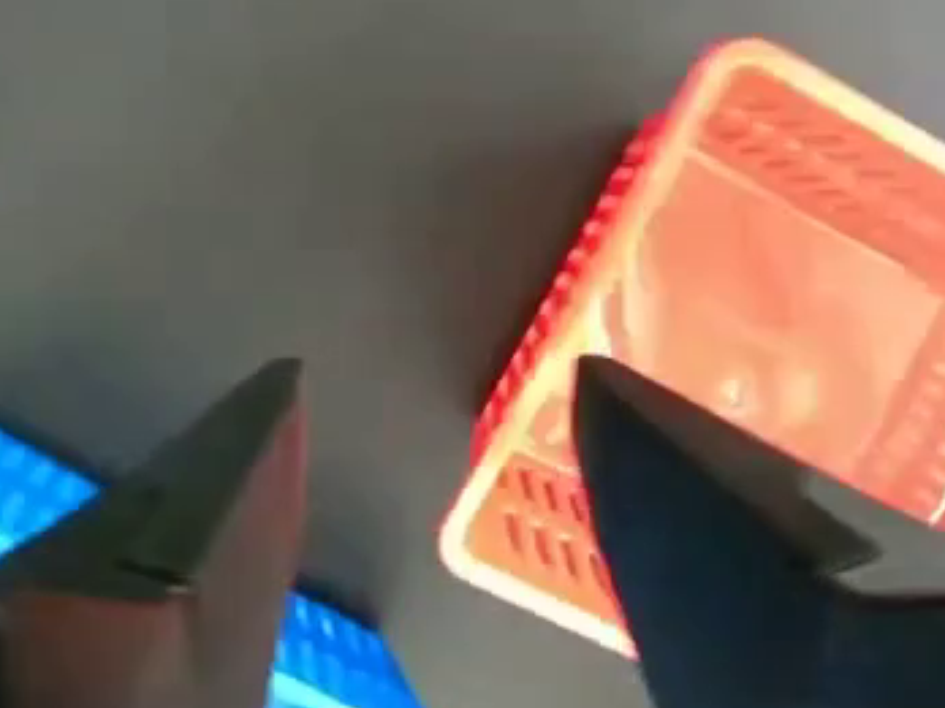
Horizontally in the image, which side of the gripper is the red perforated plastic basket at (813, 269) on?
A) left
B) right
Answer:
B) right
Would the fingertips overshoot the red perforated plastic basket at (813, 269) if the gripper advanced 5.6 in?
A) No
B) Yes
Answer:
B) Yes
